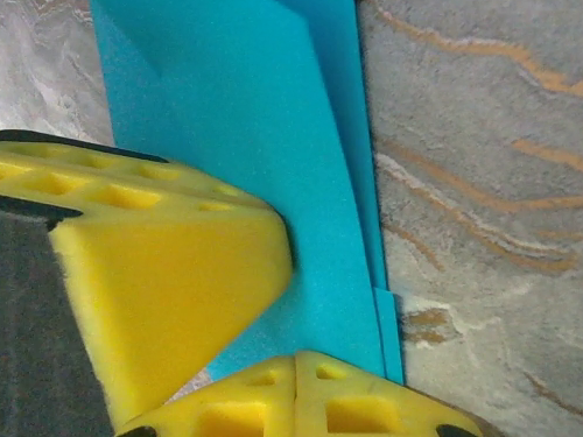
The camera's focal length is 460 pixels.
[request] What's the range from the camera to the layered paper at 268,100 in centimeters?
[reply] 8.2
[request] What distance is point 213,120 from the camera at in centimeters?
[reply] 9.7
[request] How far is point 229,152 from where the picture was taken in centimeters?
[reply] 9.6
